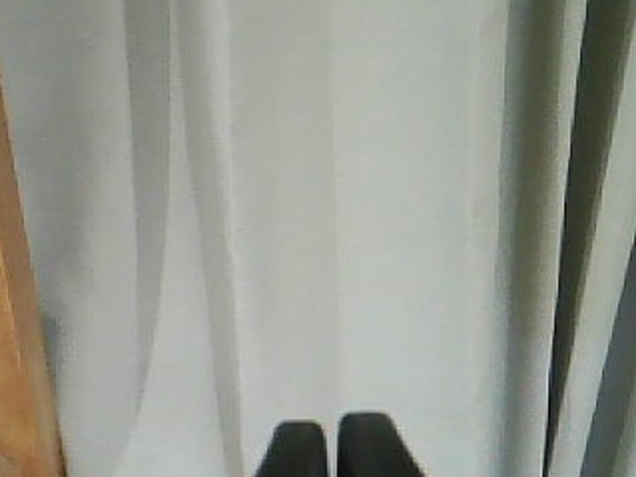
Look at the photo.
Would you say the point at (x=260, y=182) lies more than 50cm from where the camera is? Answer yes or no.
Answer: yes
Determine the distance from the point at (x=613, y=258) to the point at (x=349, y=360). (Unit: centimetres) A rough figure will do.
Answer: 29cm
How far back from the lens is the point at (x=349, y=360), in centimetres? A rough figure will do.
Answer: 91cm
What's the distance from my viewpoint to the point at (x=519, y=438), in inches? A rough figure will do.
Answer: 43in
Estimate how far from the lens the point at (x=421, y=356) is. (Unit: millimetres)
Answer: 904mm
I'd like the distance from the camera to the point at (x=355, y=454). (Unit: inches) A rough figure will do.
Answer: 4in
